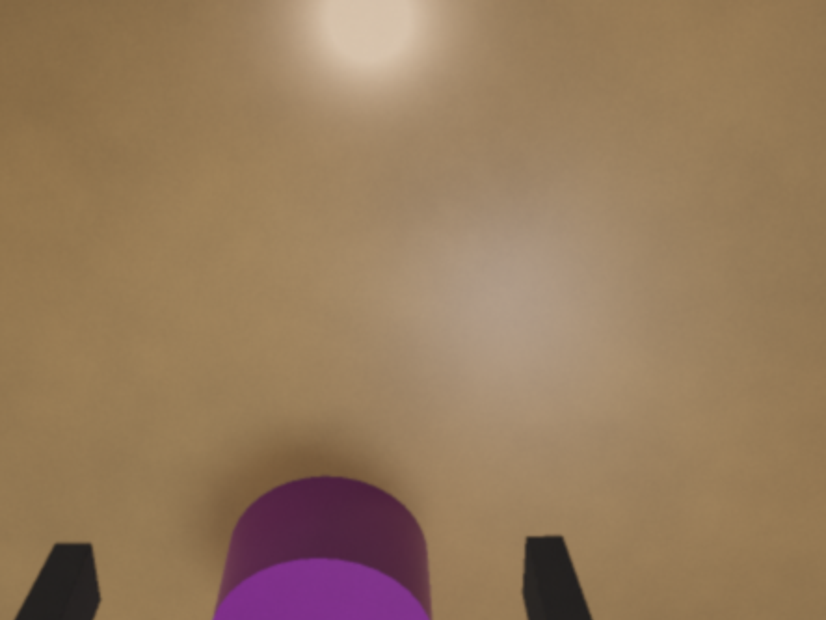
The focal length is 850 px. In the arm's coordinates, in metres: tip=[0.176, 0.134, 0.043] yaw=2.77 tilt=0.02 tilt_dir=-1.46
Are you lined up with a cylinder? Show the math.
Cylinder: pixel (326, 565)
Going straight down, the gripper lands at: (332, 344)
Error right in the image: about -0.001 m
Error up in the image: about -0.036 m
Image right, in the arm's axes = (cos(yaw), sin(yaw)) = (cos(2.77), sin(2.77)) = (-0.932, 0.363)
Image up, in the arm's axes = (-sin(yaw), cos(yaw)) = (-0.363, -0.932)
Move = error right * image right + error up * image up = -0.001 * (-0.932, 0.363) + (-0.036) * (-0.363, -0.932) = (0.014, 0.033) m
Target = tip + move = (0.176, 0.134) + (0.014, 0.033) = (0.190, 0.167) m
Distance to move = sqrt(0.014^2 + 0.033^2) = 0.036 m
Lined up (within 0.02 m)? 0.036 >= 0.02, so no
